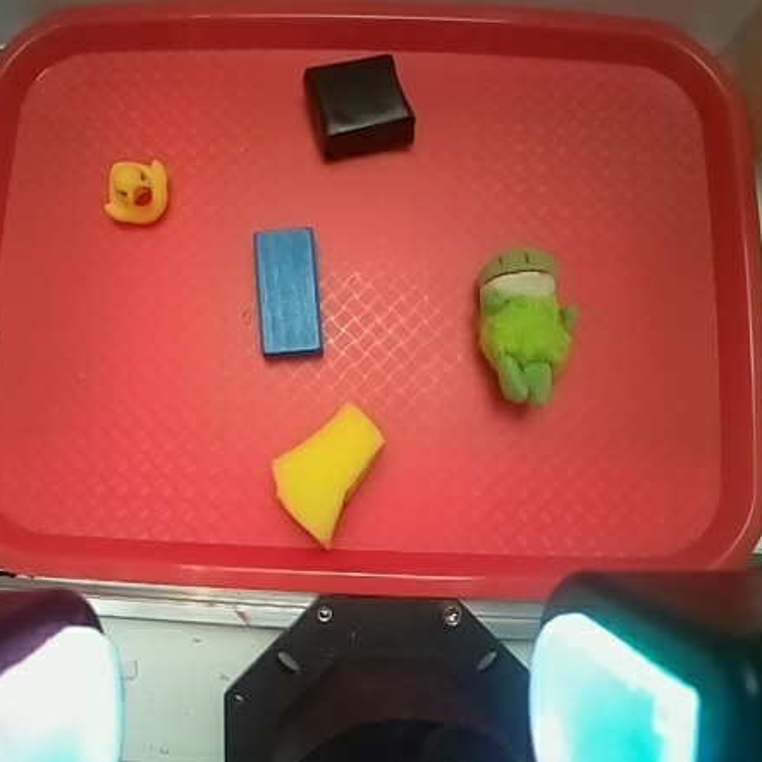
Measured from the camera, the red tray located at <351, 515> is 280 mm away.
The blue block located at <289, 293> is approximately 31 mm in width.
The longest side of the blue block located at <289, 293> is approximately 64 mm.
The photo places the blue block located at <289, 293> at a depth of 282 mm.
